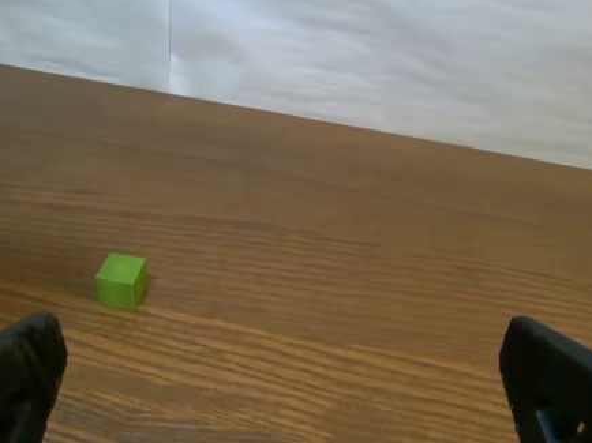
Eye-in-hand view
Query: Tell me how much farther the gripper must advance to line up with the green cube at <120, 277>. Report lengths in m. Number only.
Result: 0.170
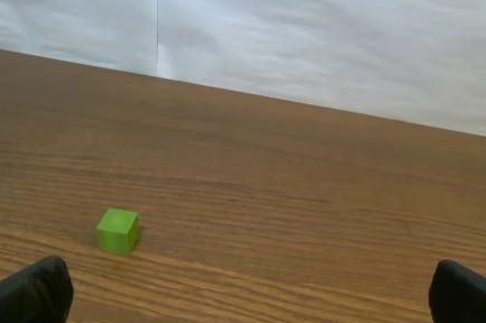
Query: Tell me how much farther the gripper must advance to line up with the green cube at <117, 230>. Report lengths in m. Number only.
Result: 0.167
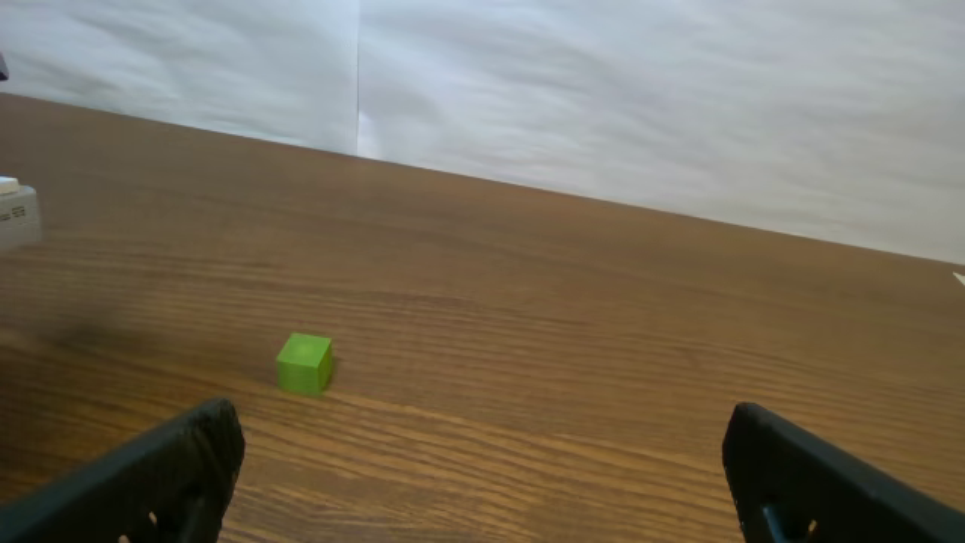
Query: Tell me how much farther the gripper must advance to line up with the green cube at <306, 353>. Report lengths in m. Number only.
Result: 0.175
